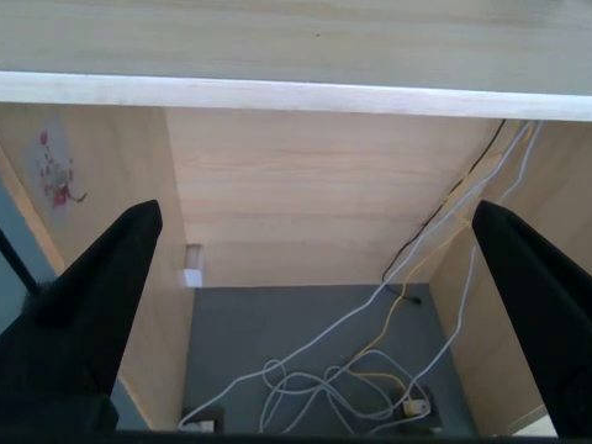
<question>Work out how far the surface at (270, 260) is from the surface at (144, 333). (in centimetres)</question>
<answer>52.9</answer>
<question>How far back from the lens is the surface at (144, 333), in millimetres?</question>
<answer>657</answer>
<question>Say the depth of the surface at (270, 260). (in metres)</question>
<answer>1.151</answer>
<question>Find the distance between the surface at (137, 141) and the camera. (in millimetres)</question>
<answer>599</answer>
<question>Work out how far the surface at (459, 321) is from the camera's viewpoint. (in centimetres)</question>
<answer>111.5</answer>
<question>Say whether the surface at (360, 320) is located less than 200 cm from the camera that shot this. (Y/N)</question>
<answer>Y</answer>
